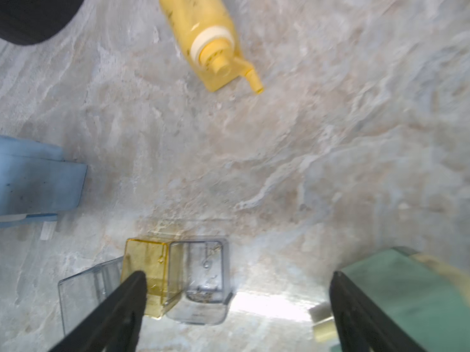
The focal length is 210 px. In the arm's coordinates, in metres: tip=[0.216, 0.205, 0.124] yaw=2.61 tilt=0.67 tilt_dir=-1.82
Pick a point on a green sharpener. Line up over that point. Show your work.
Green sharpener: pixel (413, 297)
Going straight down, the gripper lands at: (268, 239)
Gap right in the picture ~ 0.084 m
Gap up in the picture ~ -0.013 m
Picture right, in the arm's axes = (cos(yaw), sin(yaw)) = (cos(2.61), sin(2.61)) = (-0.862, 0.507)
Picture up, in the arm's axes = (-sin(yaw), cos(yaw)) = (-0.507, -0.862)
Move = gap right * picture right + gap up * picture up = 0.084 * (-0.862, 0.507) + (-0.013) * (-0.507, -0.862) = (-0.066, 0.054) m
Target = tip + move = (0.216, 0.205) + (-0.066, 0.054) = (0.150, 0.259) m
Length of the move = sqrt((-0.066)**2 + 0.054**2) = 0.085 m
Lined up to begin with (within 0.02 m)? 0.085 >= 0.02, so no
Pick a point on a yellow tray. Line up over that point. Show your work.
Yellow tray: pixel (150, 267)
Going straight down, the gripper lands at: (268, 239)
Gap right in the picture ~ -0.106 m
Gap up in the picture ~ -0.024 m
Picture right, in the arm's axes = (cos(yaw), sin(yaw)) = (cos(2.61), sin(2.61)) = (-0.862, 0.507)
Picture up, in the arm's axes = (-sin(yaw), cos(yaw)) = (-0.507, -0.862)
Move = gap right * picture right + gap up * picture up = -0.106 * (-0.862, 0.507) + (-0.024) * (-0.507, -0.862) = (0.104, -0.033) m
Target = tip + move = (0.216, 0.205) + (0.104, -0.033) = (0.320, 0.172) m
Length of the move = sqrt(0.104**2 + (-0.033)**2) = 0.109 m
Lined up to begin with (within 0.02 m)? 0.109 >= 0.02, so no
